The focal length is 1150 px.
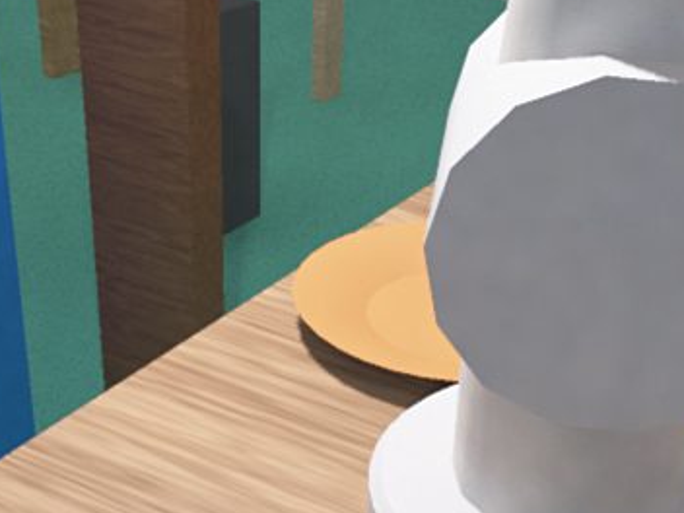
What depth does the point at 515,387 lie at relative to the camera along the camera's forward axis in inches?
12.78

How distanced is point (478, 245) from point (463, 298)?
0.02 m

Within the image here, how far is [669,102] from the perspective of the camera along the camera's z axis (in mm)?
282

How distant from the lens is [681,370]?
0.32 m

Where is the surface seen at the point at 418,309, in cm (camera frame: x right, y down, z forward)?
(3.8, 2.7, 57.4)

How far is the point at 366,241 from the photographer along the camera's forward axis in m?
0.62

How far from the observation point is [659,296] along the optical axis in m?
0.31

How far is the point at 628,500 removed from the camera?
0.36 m

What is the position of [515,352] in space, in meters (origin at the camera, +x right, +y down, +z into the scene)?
(0.049, 0.027, 0.320)

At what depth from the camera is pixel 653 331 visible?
31.0 cm

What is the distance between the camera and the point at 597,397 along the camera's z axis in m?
0.32

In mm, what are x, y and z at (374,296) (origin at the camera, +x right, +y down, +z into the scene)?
(16, 20, 586)

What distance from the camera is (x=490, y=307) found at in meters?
0.32
